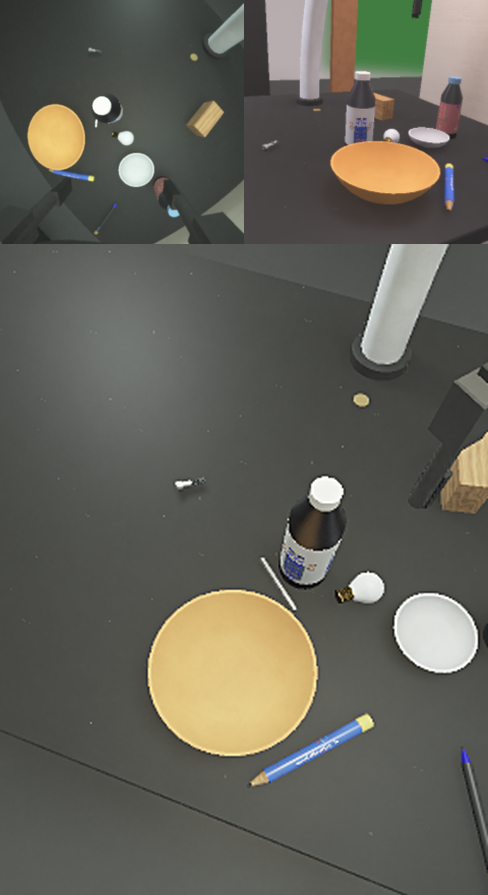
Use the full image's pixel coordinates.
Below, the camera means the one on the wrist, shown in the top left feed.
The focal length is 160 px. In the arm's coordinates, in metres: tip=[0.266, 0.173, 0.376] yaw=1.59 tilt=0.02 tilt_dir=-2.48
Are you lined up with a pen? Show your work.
Pen: at (105, 219)
Spot straight below the gripper: (124, 145)
Error right in the picture ≈ -0.055 m
Error up in the picture ≈ -0.229 m
Picture right, in the arm's axes = (cos(yaw), sin(yaw)) = (cos(1.59), sin(1.59)) = (-0.019, 1.000)
Picture up, in the arm's axes = (-sin(yaw), cos(yaw)) = (-1.000, -0.019)
Move = error right × picture right + error up × picture up = -0.055 × (-0.019, 1.000) + (-0.229) × (-1.000, -0.019) = (0.230, -0.051) m
Target = tip + move = (0.266, 0.173) + (0.230, -0.051) = (0.496, 0.122) m
Length of the move = √(0.230² + (-0.051)²) = 0.236 m
Lined up (within 0.02 m)? 0.236 ≥ 0.02, so no
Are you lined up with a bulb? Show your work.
Bulb: at (123, 137)
Spot straight below the gripper: (124, 145)
Error right in the picture ≈ -0.001 m
Error up in the picture ≈ 0.027 m
Picture right, in the arm's axes = (cos(yaw), sin(yaw)) = (cos(1.59), sin(1.59)) = (-0.019, 1.000)
Picture up, in the arm's axes = (-sin(yaw), cos(yaw)) = (-1.000, -0.019)
Move = error right × picture right + error up × picture up = -0.001 × (-0.019, 1.000) + 0.027 × (-1.000, -0.019) = (-0.027, -0.002) m
Target = tip + move = (0.266, 0.173) + (-0.027, -0.002) = (0.239, 0.171) m
Length of the move = √((-0.027)² + (-0.002)²) = 0.027 m
Lined up (within 0.02 m)? 0.027 ≥ 0.02, so no
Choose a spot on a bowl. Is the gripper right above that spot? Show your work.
Bowl: at (136, 169)
Spot straight below the gripper: (124, 145)
Error right in the picture ≈ 0.034 m
Error up in the picture ≈ -0.067 m
Picture right, in the arm's axes = (cos(yaw), sin(yaw)) = (cos(1.59), sin(1.59)) = (-0.019, 1.000)
Picture up, in the arm's axes = (-sin(yaw), cos(yaw)) = (-1.000, -0.019)
Move = error right × picture right + error up × picture up = 0.034 × (-0.019, 1.000) + (-0.067) × (-1.000, -0.019) = (0.066, 0.035) m
Target = tip + move = (0.266, 0.173) + (0.066, 0.035) = (0.332, 0.208) m
Length of the move = √(0.066² + 0.035²) = 0.075 m
Lined up (within 0.02 m)? 0.075 ≥ 0.02, so no
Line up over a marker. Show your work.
Marker: at (73, 175)
Spot straight below the gripper: (124, 145)
Error right in the picture ≈ -0.145 m
Error up in the picture ≈ -0.085 m
Picture right, in the arm's axes = (cos(yaw), sin(yaw)) = (cos(1.59), sin(1.59)) = (-0.019, 1.000)
Picture up, in the arm's axes = (-sin(yaw), cos(yaw)) = (-1.000, -0.019)
Move = error right × picture right + error up × picture up = -0.145 × (-0.019, 1.000) + (-0.085) × (-1.000, -0.019) = (0.088, -0.143) m
Target = tip + move = (0.266, 0.173) + (0.088, -0.143) = (0.354, 0.030) m
Length of the move = √(0.088² + (-0.143)²) = 0.168 m
Lined up before the move (within 0.02 m)? 0.168 ≥ 0.02, so no
